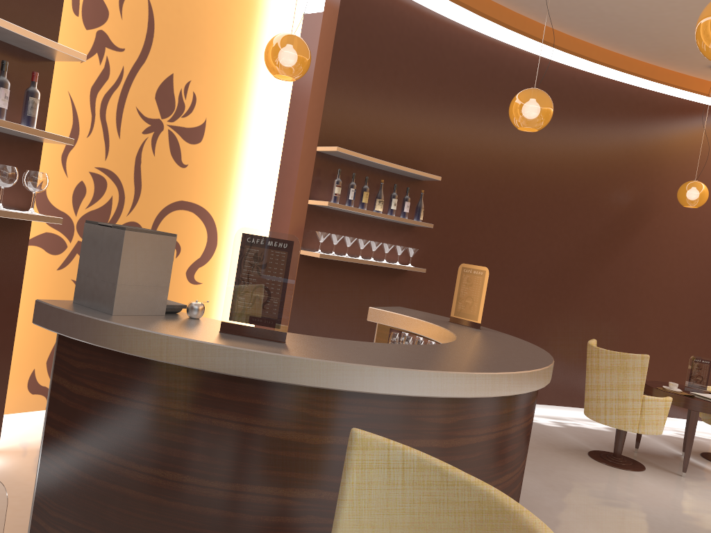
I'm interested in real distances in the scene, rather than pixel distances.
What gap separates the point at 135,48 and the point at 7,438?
2816mm

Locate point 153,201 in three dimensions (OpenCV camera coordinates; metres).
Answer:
(-1.59, -0.51, 4.84)

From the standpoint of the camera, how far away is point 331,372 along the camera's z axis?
7.05 feet

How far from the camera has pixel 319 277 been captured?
5.31 metres

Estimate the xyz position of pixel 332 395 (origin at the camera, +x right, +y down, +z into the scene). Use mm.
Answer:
(-81, 464, 2208)

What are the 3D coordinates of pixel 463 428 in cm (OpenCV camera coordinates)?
(43, 65, 246)

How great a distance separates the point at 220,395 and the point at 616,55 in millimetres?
6103

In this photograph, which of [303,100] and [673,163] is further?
[673,163]

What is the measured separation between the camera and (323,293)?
17.6ft

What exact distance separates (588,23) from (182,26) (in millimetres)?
3812

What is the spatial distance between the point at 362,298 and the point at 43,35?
3321 mm

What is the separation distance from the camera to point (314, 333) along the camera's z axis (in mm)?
5351

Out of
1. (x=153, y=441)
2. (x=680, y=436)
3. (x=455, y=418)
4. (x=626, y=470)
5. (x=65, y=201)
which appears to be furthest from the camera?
(x=680, y=436)

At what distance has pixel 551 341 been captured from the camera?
6.85m

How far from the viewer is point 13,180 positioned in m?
3.07

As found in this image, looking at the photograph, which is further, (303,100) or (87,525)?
(303,100)

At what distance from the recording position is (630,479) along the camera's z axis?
499 centimetres

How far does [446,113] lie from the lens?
19.6ft

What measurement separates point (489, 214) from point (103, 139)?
3.77 metres

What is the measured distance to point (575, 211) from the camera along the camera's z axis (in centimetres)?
682

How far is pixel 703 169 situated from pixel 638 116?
1.06 meters

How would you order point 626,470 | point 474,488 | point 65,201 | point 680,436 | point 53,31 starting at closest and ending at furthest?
point 474,488
point 53,31
point 65,201
point 626,470
point 680,436

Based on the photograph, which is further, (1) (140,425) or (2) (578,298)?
(2) (578,298)
